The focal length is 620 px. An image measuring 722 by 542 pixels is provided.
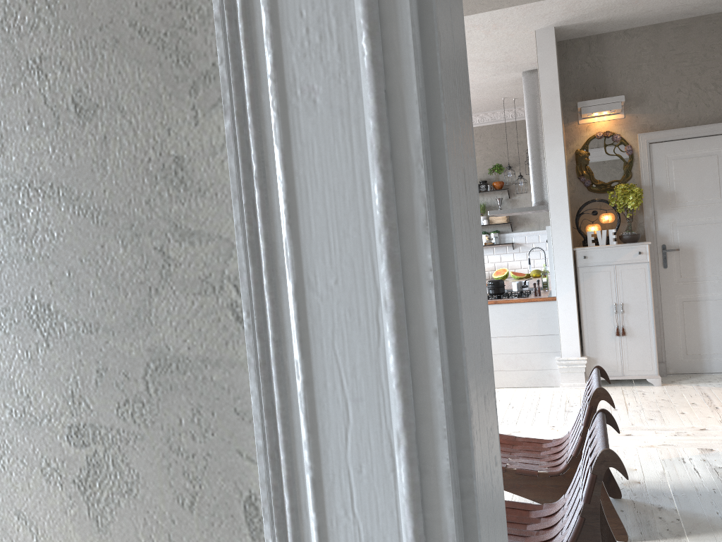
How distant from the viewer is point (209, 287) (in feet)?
2.14

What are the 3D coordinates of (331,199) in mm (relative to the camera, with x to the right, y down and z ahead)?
(-53, -67, 583)

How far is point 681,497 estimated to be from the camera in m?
3.26

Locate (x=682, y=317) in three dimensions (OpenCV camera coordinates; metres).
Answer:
(2.77, 0.43, 5.88)

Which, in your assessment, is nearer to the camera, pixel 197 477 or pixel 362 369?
pixel 362 369

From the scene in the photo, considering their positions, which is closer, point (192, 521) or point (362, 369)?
point (362, 369)

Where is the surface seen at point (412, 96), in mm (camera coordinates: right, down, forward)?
(22, -156, 559)

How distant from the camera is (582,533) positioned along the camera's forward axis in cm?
207

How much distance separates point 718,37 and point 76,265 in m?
6.36

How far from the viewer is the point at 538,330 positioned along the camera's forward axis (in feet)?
19.3

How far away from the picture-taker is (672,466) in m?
3.71

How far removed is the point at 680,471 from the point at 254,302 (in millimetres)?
3702

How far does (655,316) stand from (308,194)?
19.5 ft

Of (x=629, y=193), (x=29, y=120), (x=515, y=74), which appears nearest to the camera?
(x=29, y=120)

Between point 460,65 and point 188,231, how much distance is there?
0.34 meters

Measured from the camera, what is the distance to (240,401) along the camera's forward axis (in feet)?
2.13

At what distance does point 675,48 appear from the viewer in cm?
578

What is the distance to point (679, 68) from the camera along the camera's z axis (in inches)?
228

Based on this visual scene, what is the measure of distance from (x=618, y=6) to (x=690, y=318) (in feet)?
9.45

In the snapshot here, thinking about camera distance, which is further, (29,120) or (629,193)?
(629,193)

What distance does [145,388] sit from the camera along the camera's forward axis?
26.9 inches

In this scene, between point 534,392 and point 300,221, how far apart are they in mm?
5478

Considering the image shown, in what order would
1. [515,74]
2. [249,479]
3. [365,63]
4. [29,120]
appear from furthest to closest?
[515,74] > [29,120] > [249,479] > [365,63]
